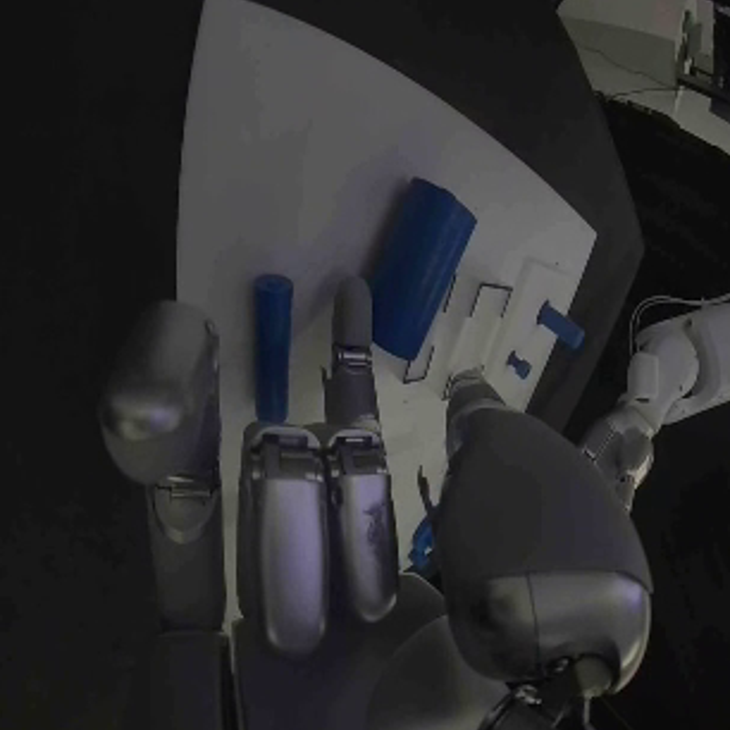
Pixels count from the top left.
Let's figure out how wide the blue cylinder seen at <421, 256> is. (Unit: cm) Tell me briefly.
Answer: Approximately 3.3 cm.
